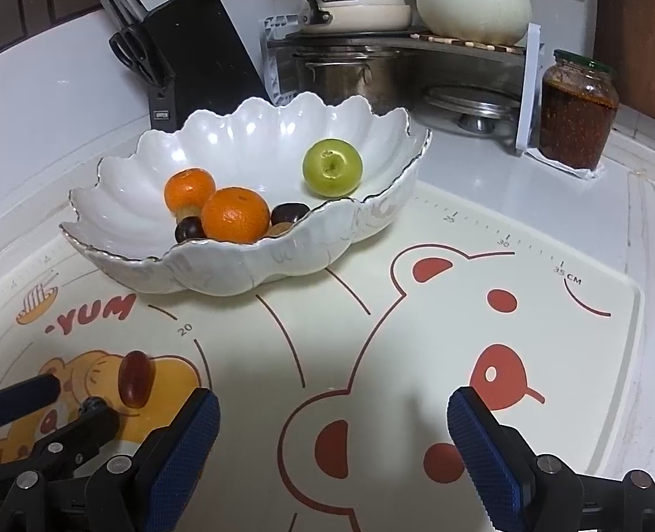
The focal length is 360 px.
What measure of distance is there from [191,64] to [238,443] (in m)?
0.408

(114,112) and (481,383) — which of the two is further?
(114,112)

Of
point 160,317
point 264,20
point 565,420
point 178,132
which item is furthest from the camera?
point 264,20

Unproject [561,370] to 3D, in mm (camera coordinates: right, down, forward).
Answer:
(131, 56, 161)

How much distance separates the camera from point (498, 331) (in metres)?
0.188

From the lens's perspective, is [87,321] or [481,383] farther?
[87,321]

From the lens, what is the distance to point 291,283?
23.3cm

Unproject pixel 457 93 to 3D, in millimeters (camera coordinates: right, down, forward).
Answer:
(184, -252, 445)

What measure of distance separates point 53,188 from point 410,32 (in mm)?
534

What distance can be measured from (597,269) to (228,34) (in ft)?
1.560

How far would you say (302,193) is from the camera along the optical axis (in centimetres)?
30.8

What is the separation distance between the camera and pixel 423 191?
31.6 centimetres

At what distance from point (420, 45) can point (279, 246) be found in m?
0.354

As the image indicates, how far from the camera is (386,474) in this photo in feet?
0.439

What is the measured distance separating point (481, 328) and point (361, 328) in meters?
0.070

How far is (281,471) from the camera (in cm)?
13.8

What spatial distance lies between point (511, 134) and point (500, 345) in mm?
400

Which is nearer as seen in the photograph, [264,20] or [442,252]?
[442,252]

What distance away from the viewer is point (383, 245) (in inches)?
10.09

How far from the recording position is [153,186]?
12.52 inches

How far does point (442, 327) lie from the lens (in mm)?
194

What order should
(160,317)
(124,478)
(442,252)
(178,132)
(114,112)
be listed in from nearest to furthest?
(124,478), (160,317), (442,252), (178,132), (114,112)

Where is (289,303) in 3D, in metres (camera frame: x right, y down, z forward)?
(-0.023, 0.023, 0.219)
